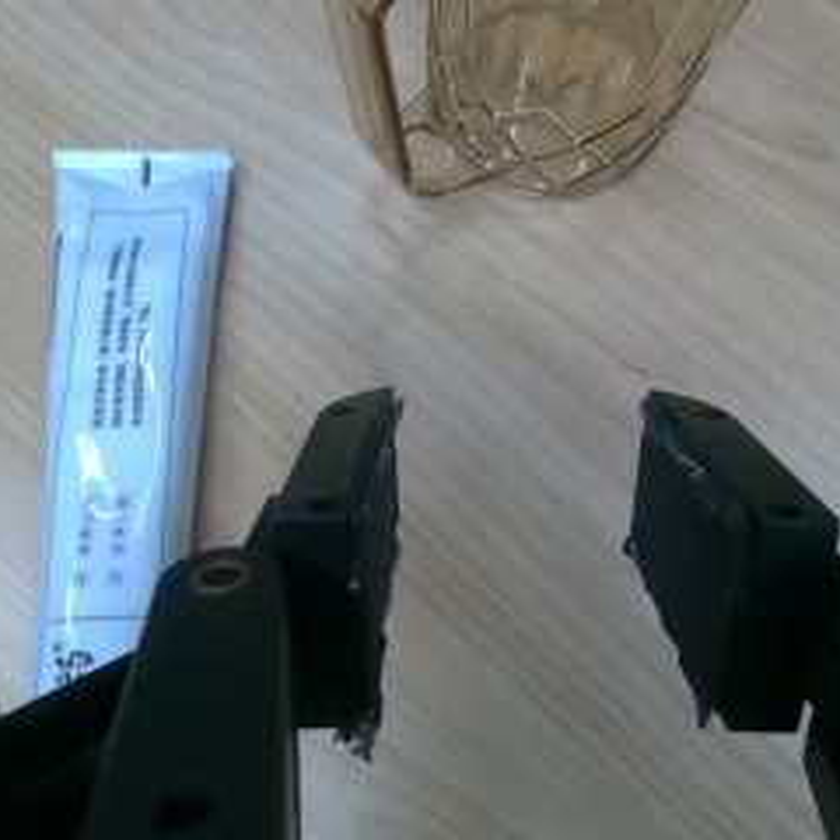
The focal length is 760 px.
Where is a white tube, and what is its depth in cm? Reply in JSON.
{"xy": [141, 201], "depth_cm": 19.9}
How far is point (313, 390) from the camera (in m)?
0.196
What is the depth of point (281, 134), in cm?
21.7
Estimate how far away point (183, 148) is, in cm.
21.3
